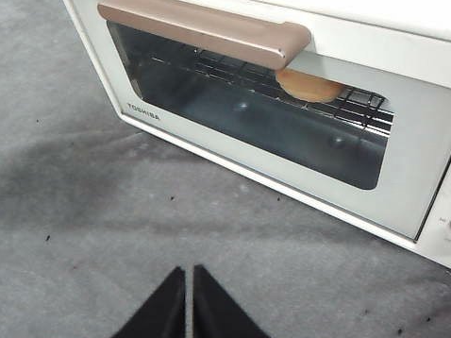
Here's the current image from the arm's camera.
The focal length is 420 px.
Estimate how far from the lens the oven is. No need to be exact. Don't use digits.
three hundred sixty-five millimetres
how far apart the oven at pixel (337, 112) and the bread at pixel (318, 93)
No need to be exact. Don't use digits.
seventy-one millimetres
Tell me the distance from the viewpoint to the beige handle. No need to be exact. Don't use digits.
two hundred thirteen millimetres
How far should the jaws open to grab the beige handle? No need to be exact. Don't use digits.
twenty-four millimetres
